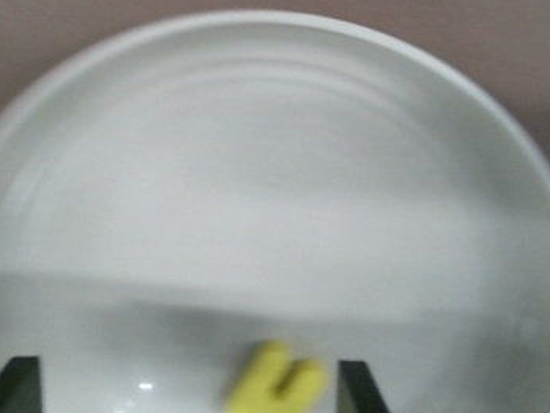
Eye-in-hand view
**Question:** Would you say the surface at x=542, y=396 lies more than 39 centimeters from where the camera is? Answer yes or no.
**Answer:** No

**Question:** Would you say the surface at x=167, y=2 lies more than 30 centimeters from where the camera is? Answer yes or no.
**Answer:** No

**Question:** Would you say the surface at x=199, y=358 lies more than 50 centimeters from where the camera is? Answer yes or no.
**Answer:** No

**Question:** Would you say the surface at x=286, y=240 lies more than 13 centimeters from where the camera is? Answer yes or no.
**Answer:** Yes

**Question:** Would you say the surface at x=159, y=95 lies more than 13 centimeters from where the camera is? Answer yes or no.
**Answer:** Yes

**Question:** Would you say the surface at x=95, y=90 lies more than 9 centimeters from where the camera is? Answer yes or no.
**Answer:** Yes

